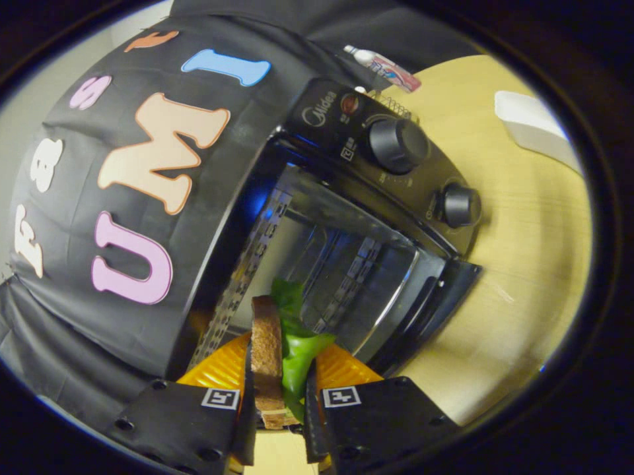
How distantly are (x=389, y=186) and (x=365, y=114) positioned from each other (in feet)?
0.168

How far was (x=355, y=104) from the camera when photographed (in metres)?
0.103

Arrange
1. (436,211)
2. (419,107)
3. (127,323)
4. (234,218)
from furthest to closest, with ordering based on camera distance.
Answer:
(127,323) → (419,107) → (436,211) → (234,218)

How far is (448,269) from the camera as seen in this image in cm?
16.0

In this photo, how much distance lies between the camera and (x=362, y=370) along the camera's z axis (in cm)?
8.2

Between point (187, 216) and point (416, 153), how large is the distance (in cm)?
55.6

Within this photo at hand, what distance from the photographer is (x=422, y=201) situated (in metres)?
0.130

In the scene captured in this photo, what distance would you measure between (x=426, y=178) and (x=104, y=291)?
83.5cm

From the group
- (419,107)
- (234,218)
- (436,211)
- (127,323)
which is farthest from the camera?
(127,323)

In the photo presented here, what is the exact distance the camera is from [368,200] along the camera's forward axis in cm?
12.4

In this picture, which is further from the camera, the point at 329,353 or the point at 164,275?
the point at 164,275

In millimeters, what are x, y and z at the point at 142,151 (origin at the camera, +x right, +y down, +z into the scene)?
(-454, -282, 397)

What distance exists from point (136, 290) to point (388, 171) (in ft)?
2.344

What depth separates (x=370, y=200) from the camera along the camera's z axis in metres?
0.123

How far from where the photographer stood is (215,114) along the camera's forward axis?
0.460 m

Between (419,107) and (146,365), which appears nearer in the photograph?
(419,107)

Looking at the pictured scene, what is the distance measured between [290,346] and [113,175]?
66.5cm

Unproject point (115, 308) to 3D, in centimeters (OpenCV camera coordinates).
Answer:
(-64.8, 26.8, 44.0)

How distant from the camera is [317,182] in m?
0.116

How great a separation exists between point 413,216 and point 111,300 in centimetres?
81.7

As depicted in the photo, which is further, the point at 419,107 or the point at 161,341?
the point at 161,341

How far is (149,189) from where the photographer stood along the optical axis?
434 mm

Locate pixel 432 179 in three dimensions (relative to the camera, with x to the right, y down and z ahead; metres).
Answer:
(0.083, -0.046, 0.132)
